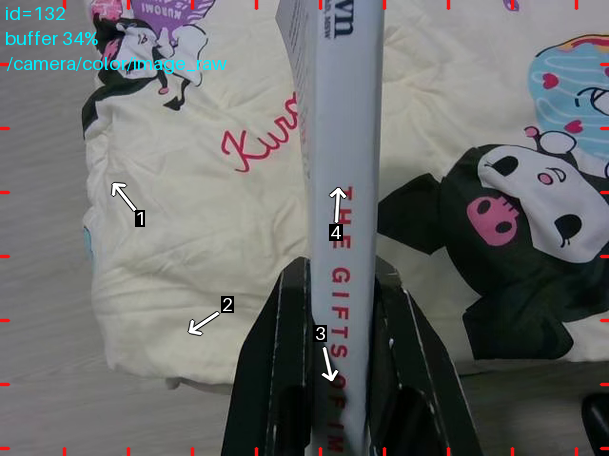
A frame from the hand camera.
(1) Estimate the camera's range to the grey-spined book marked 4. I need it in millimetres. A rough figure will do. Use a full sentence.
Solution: The grey-spined book marked 4 sits 73mm from the camera.
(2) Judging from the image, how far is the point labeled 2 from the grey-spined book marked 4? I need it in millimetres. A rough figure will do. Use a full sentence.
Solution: The actual distance between the point labeled 2 and the grey-spined book marked 4 is close to 310mm.
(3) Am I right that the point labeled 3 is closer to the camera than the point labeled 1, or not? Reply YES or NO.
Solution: YES.
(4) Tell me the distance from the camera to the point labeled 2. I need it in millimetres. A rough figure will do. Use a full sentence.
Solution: The estimated depth of the point labeled 2 from the camera is 347mm.
